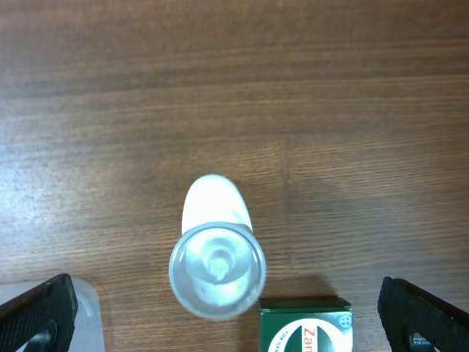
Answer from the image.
Reaching the dark green Zam-Buk box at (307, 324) means the fingers travel 4.7 cm right, 10.5 cm down and 7.7 cm forward.
